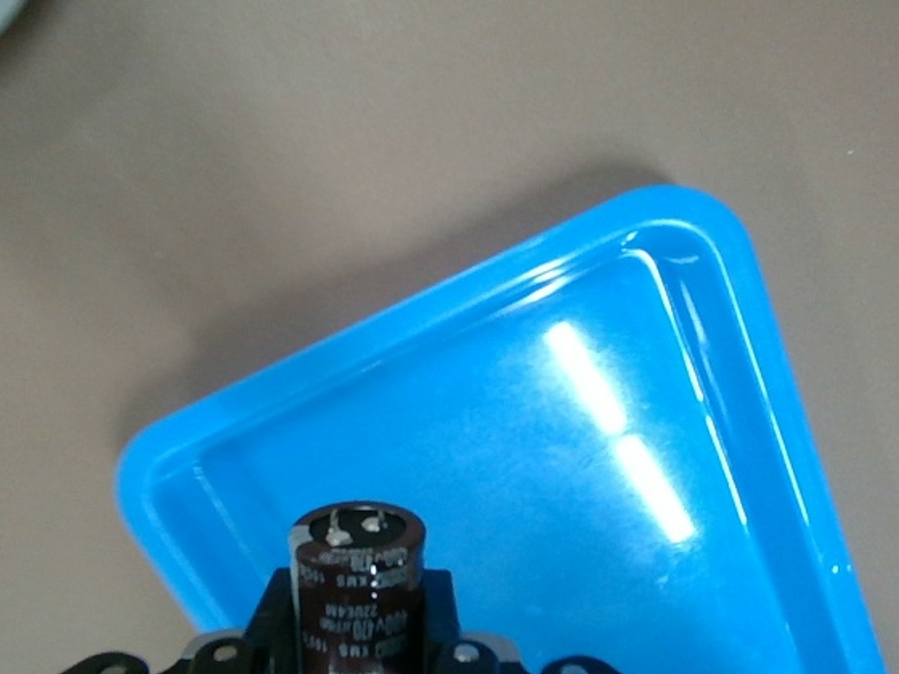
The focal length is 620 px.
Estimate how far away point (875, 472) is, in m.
0.276
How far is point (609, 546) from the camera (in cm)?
28.4
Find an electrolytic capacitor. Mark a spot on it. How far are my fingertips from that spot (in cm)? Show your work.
Where the fingertips would meet: at (361, 627), depth: about 16.4 cm
Electrolytic capacitor: at (357, 617), depth: about 12.8 cm
Ahead = object depth - fingertip depth = 12.8 - 16.4 = -3.6 cm
Right of the fingertips: about 0.2 cm
Down from the fingertips: about -1.6 cm
Total distance = sqrt(ahead^2 + right^2 + down^2) = sqrt((-3.6)^2 + 0.2^2 + (-1.6)^2) = 3.9 cm
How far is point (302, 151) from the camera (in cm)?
23.7
